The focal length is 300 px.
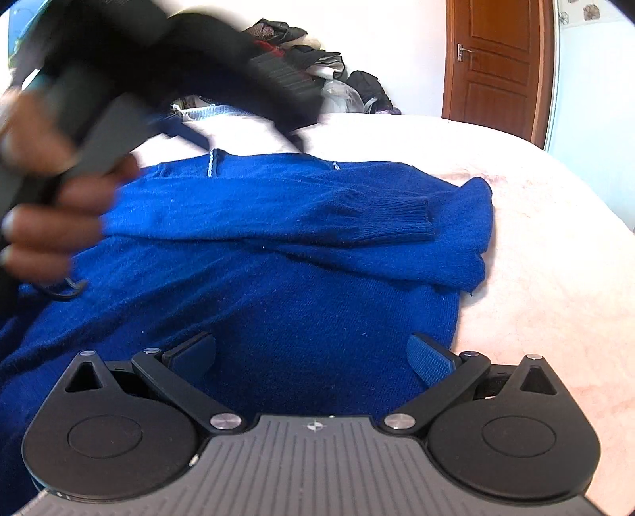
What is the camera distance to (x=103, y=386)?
0.197 feet

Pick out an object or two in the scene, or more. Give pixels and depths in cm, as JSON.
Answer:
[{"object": "blue knit sweater", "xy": [277, 245], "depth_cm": 21.1}]

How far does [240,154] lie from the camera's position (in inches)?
16.84

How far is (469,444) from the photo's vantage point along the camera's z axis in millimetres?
45

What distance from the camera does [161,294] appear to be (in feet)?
0.579

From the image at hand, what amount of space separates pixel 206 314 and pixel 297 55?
2028mm

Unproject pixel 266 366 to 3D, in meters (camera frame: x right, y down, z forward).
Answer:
(-0.023, 0.049, 0.138)

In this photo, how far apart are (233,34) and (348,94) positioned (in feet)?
6.394

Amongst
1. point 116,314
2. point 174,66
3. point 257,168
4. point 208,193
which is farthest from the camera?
point 257,168

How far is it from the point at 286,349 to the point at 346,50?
2.450 m

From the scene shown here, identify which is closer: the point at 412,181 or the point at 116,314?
the point at 116,314

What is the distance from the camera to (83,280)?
0.185 metres

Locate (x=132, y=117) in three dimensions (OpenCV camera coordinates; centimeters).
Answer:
(-8.1, -6.6, 10.1)

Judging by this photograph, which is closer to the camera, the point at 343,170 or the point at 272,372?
the point at 272,372

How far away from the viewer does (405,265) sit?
18.6cm

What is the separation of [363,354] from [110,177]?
0.150 meters

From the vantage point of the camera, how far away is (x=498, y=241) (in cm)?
21.5

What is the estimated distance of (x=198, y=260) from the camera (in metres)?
0.207
